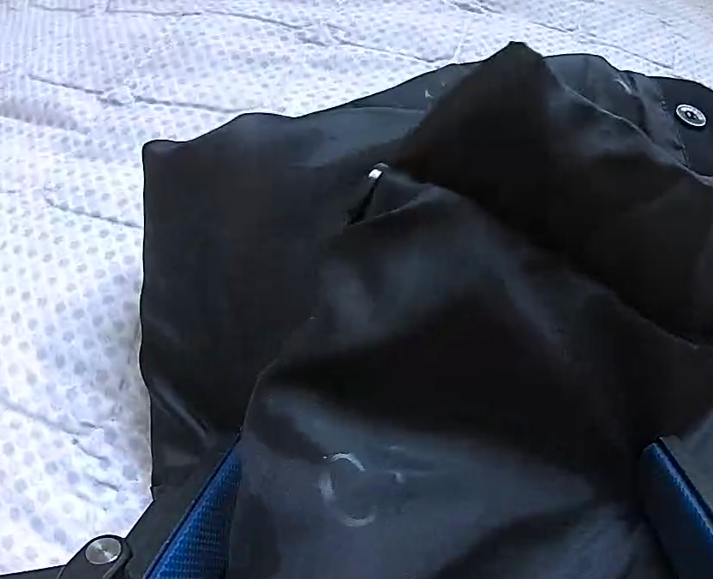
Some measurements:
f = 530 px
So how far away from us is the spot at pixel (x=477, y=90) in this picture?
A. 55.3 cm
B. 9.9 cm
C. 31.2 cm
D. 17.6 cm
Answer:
B.
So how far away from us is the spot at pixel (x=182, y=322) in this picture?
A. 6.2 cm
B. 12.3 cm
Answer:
B.
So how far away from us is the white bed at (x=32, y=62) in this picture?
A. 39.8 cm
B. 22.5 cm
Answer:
B.
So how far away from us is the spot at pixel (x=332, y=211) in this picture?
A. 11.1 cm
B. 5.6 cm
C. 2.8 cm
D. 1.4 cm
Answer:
A.
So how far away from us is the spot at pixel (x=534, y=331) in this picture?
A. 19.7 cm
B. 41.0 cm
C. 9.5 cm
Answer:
C.
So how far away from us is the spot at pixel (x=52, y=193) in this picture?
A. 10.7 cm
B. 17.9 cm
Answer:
B.
